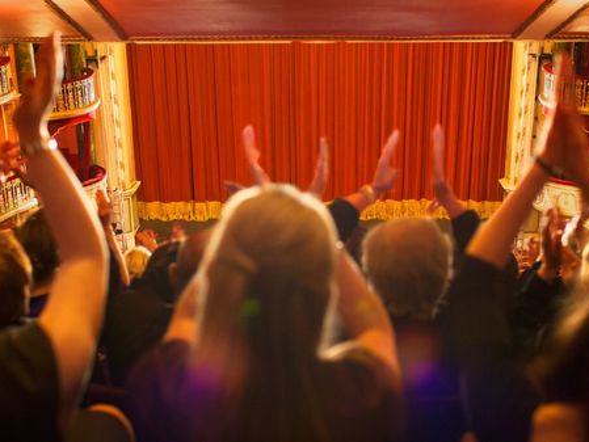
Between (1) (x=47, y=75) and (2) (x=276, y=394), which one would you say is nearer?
(2) (x=276, y=394)

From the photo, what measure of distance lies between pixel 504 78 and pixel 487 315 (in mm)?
11905

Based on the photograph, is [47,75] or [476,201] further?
[476,201]

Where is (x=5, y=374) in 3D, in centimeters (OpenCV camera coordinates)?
(-41, 22, 100)

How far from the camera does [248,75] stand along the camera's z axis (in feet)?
41.8

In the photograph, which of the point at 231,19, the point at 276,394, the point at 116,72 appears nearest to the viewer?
the point at 276,394

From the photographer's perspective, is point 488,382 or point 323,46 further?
point 323,46

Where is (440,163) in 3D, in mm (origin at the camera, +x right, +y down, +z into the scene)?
(436, -173, 2105)

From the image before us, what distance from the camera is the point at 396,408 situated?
1.15 m

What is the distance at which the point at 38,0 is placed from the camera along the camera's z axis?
480 cm

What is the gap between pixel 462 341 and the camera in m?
1.43

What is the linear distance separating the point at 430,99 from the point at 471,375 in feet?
39.1

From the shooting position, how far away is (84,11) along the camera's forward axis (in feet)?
14.3

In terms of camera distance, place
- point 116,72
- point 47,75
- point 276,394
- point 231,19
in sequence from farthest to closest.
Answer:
point 116,72, point 231,19, point 47,75, point 276,394

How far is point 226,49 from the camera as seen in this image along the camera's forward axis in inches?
491

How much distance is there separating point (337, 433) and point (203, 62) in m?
12.0

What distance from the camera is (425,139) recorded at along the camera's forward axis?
1319 cm

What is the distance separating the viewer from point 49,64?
4.52ft

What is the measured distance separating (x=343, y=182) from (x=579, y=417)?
41.3 ft

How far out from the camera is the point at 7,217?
9515mm

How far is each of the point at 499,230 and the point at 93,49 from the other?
10973 mm

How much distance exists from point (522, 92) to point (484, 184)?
80.4 inches

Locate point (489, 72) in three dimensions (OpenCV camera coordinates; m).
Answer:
(3.49, -2.65, 12.52)
